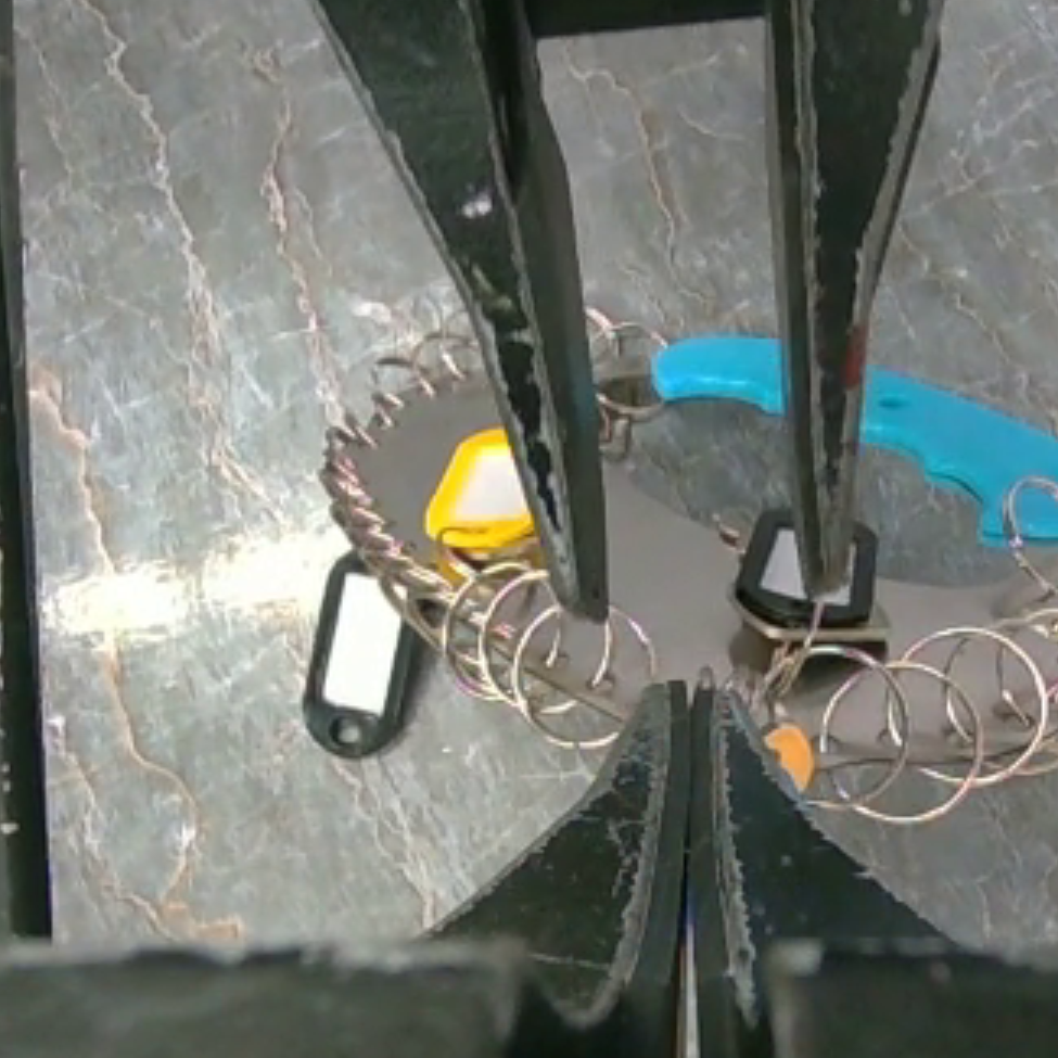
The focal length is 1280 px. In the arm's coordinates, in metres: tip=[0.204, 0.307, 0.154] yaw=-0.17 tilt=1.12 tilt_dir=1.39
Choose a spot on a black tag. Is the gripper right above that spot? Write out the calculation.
Black tag: at (353, 655)
Where the gripper would land: (685, 803)
Offset right in the image ~ -0.075 m
Offset up in the image ~ 0.033 m
Image right, in the arm's axes = (cos(yaw), sin(yaw)) = (cos(-0.17), sin(-0.17)) = (0.986, -0.169)
Image up, in the arm's axes = (-sin(yaw), cos(yaw)) = (0.169, 0.986)
Move = offset right * image right + offset up * image up = -0.075 * (0.986, -0.169) + 0.033 * (0.169, 0.986) = (-0.068, 0.045) m
Target = tip + move = (0.204, 0.307) + (-0.068, 0.045) = (0.136, 0.352) m
Length of the move = sqrt((-0.068)**2 + 0.045**2) = 0.082 m
Lined up (within 0.02 m)? 0.082 >= 0.02, so no
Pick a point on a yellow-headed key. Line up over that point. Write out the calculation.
Yellow-headed key: at (480, 499)
Where the gripper would land: (685, 803)
Offset right in the image ~ -0.040 m
Offset up in the image ~ 0.054 m
Image right, in the arm's axes = (cos(yaw), sin(yaw)) = (cos(-0.17), sin(-0.17)) = (0.986, -0.169)
Image up, in the arm's axes = (-sin(yaw), cos(yaw)) = (0.169, 0.986)
Move = offset right * image right + offset up * image up = -0.040 * (0.986, -0.169) + 0.054 * (0.169, 0.986) = (-0.030, 0.060) m
Target = tip + move = (0.204, 0.307) + (-0.030, 0.060) = (0.174, 0.367) m
Length of the move = sqrt((-0.030)**2 + 0.060**2) = 0.067 m
Lined up before the move (within 0.02 m)? 0.067 >= 0.02, so no
